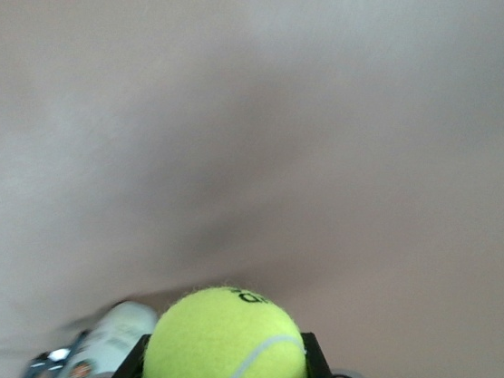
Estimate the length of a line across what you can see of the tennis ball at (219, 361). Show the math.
Physical size ≈ 6.4 cm
Edge pixels: (143, 361), (306, 361)
Size in pixels = 306 − 143 = 163 px
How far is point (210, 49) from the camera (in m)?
0.305
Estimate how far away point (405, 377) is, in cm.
45.5
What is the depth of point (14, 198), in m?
0.398
